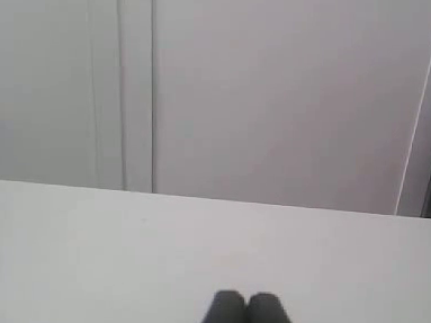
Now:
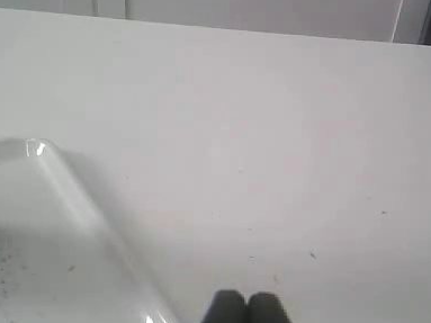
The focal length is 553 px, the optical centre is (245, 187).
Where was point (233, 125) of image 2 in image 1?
hidden
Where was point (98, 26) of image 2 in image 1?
[126, 203]
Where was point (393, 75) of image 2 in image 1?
[398, 254]
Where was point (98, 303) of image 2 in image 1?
out of view
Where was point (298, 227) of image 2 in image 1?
out of view
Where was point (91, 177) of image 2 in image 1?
out of view
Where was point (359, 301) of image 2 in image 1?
out of view
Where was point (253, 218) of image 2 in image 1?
out of view
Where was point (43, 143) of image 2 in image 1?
out of view
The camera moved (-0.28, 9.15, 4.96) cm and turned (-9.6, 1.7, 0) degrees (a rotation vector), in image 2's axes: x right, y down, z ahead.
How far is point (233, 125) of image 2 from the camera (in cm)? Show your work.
Same point in image 1: hidden, so can't triangulate
Depth ≈ 50.0 cm
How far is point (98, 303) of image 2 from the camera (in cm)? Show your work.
Same point in image 1: out of view, so can't triangulate
Depth ≈ 32.0 cm
